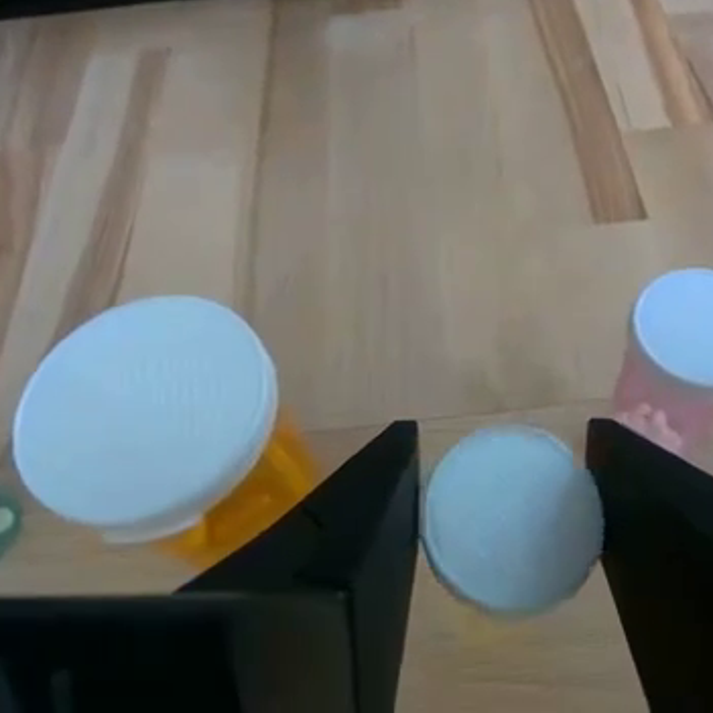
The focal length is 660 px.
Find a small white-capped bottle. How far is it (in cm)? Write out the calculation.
Location: (510, 516)
Edge pixels: (511, 425), (511, 614)
Size in pixels = 614 - 425 = 189 px
Physical size ~ 2.6 cm
Distance = focal length * physical size / size in pixels = 660 * 2.6 / 189 = 9.1 cm
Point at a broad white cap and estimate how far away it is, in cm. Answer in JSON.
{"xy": [147, 417], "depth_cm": 11.3}
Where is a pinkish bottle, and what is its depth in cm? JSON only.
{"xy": [695, 346], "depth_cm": 12.0}
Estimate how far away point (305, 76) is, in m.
0.333
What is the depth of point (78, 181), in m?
0.303
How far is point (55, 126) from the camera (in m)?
0.325
